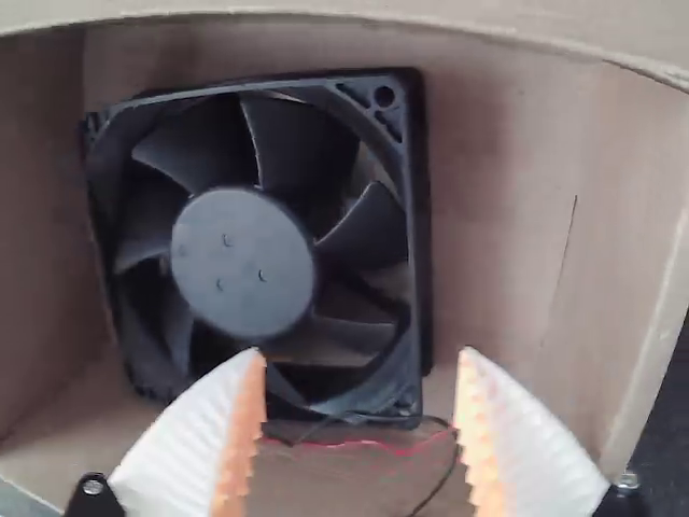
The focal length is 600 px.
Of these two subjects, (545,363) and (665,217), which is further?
(545,363)

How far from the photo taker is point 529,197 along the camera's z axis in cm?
15.8

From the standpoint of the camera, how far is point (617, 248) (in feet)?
0.34

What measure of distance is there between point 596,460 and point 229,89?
120mm

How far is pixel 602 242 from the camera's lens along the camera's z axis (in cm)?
11.9

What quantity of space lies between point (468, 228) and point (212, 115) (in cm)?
7.8

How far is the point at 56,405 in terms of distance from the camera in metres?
0.18

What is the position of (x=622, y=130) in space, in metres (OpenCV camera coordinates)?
(0.056, -0.029, 0.109)

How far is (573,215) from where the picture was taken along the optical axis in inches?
6.11

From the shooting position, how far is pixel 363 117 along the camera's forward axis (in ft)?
0.45

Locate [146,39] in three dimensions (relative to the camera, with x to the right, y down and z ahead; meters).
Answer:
(-0.066, -0.075, 0.167)

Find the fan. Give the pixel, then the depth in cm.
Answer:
(258, 238), 15.2 cm

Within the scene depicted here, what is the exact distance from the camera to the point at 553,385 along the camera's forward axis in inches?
5.79

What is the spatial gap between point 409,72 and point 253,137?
4.3 centimetres

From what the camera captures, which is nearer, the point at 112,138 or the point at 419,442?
the point at 112,138

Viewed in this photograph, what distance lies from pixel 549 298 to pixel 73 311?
0.16 metres

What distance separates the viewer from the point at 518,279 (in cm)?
16.8

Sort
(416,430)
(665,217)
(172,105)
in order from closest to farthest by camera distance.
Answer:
(665,217) → (172,105) → (416,430)
